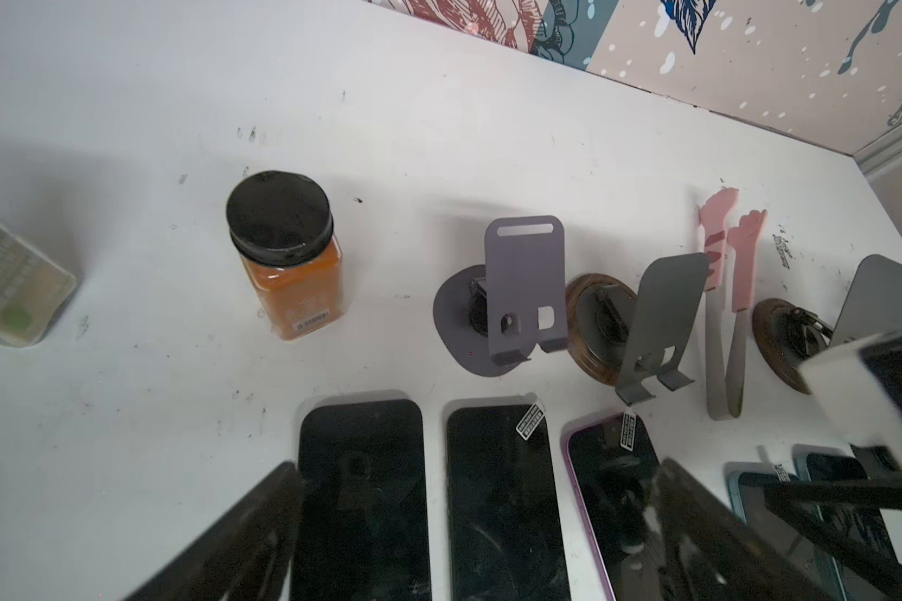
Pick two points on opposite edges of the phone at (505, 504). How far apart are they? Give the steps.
True span ~ 7.1 cm
Edges: (448, 507), (556, 502)
Apparent span = sqrt((556 - 448)**2 + (507 - 502)**2) = 108 px
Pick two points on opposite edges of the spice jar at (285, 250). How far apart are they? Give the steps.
True span ~ 4.2 cm
Edges: (246, 269), (332, 230)
Apparent span = sqrt((332 - 246)**2 + (269 - 230)**2) = 94 px
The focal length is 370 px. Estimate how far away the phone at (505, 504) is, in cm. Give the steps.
Distance = focal length * true span / apparent span = 370 * 7.1 / 108 = 24.3 cm
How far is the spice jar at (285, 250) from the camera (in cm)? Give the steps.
Distance = focal length * true span / apparent span = 370 * 4.2 / 94 = 16.5 cm
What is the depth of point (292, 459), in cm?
21.3
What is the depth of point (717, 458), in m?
0.298
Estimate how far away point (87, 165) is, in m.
0.249
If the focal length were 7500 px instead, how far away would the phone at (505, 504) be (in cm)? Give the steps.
Distance = focal length * true span / apparent span = 7500 * 7.1 / 108 = 493.1 cm
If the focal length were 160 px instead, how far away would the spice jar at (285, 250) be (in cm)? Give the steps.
Distance = focal length * true span / apparent span = 160 * 4.2 / 94 = 7.1 cm
